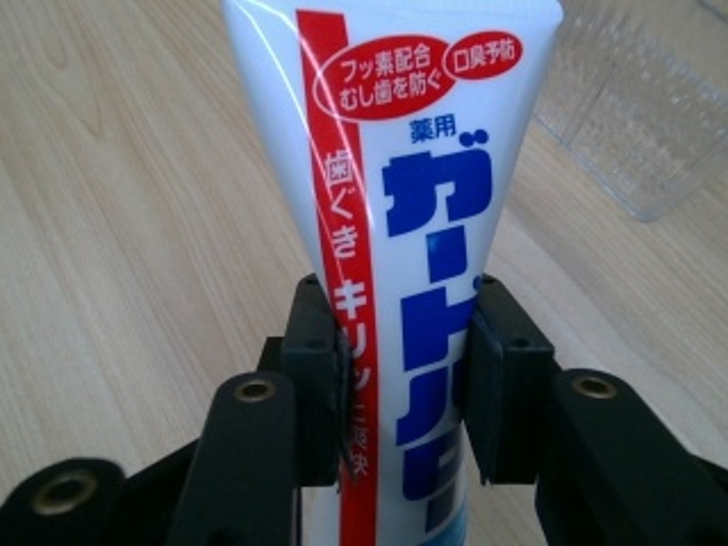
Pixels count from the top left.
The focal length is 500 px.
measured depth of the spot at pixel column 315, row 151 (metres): 0.07
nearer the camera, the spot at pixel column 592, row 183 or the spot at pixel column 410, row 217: spot at pixel column 410, row 217
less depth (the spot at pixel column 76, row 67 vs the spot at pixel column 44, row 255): spot at pixel column 44, row 255
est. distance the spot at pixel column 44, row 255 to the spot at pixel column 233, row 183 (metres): 0.08
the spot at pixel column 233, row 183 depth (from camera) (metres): 0.21
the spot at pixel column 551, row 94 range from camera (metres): 0.20
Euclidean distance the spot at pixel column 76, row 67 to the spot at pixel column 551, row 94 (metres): 0.22
